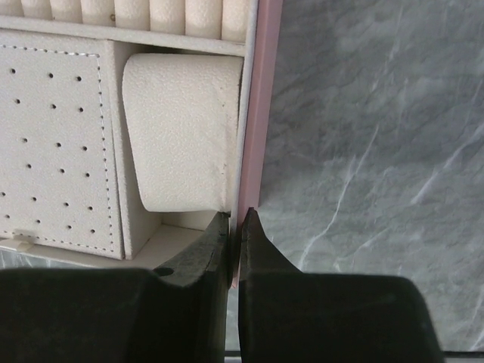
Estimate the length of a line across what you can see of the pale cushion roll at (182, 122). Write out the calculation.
Real size ≈ 7.1 cm
Endpoints: (182, 55), (182, 212)
Apparent size = 212 - 55 = 157 px
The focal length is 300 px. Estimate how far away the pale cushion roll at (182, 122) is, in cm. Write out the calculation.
Depth = focal length · real size / apparent size = 300 · 7.1 / 157 = 13.6 cm
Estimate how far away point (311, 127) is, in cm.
18.2
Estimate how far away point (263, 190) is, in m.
0.20
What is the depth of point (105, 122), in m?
0.13
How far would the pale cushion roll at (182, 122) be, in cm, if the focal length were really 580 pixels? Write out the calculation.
Depth = focal length · real size / apparent size = 580 · 7.1 / 157 = 26.2 cm
